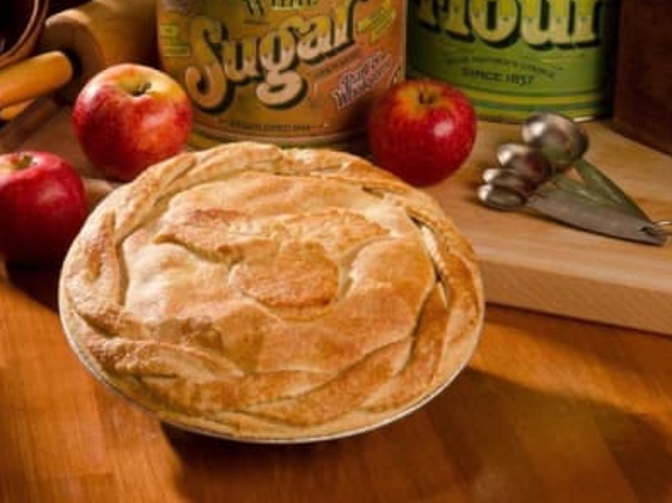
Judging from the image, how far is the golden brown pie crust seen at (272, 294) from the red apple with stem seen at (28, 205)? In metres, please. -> Best guess: 0.225 metres.
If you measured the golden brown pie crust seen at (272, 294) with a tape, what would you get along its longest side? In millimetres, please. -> 233 millimetres end to end.
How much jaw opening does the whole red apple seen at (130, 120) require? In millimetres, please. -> Somewhere near 76 millimetres.
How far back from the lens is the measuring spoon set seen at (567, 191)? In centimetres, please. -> That's 153.6 centimetres.
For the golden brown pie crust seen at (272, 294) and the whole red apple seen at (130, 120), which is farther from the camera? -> The whole red apple is the more distant one.
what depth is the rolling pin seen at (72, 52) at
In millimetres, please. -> Its depth is about 1655 millimetres.
